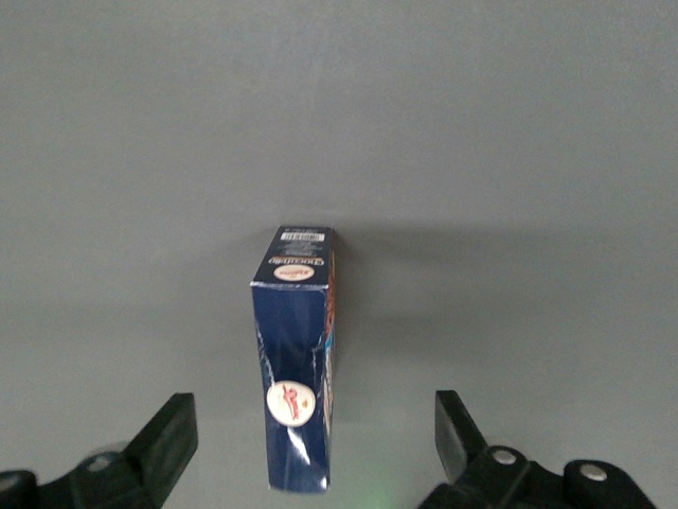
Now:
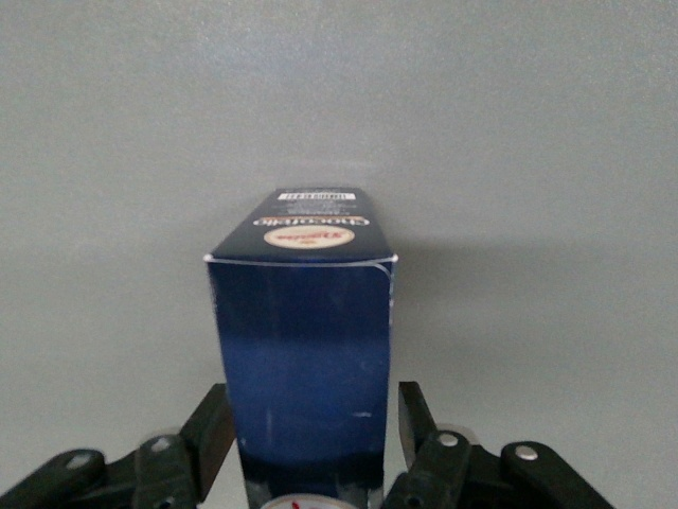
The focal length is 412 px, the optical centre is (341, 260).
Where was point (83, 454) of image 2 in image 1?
on the gripper
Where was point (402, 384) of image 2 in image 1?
on the gripper
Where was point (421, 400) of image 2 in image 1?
on the gripper
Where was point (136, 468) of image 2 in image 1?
on the gripper
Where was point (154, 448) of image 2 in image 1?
on the gripper
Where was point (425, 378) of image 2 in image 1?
[367, 363]
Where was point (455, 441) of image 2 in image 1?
on the gripper
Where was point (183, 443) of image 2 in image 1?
on the gripper
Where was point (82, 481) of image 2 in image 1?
on the gripper
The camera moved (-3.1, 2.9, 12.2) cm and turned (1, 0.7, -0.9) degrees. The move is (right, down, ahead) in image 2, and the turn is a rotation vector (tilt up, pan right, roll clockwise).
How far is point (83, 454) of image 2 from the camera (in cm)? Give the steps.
In image 1: it moves with the camera, so can't triangulate
Depth ~ 10.7 cm
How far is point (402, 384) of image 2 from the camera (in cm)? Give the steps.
In image 1: it moves with the camera, so can't triangulate
Depth ~ 14.7 cm
